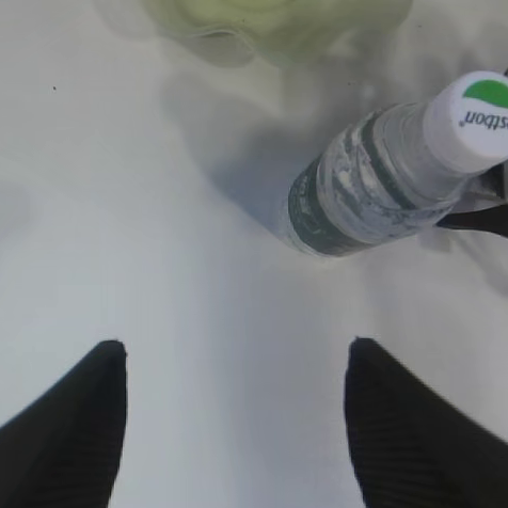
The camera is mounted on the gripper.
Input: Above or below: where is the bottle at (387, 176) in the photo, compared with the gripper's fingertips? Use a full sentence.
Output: The bottle at (387, 176) appears above the gripper's fingertips in the photo.
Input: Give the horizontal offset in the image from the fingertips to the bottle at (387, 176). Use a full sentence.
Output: The left/right displacement of the bottle at (387, 176) relative to the tool tip is 0.062m right.
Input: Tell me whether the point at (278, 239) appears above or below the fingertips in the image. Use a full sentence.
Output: In the image, the point at (278, 239) is above the fingertips.
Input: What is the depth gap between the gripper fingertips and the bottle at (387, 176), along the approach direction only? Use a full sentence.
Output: Along where the gripper points, the separation between its tips and the bottle at (387, 176) is 0.108m.
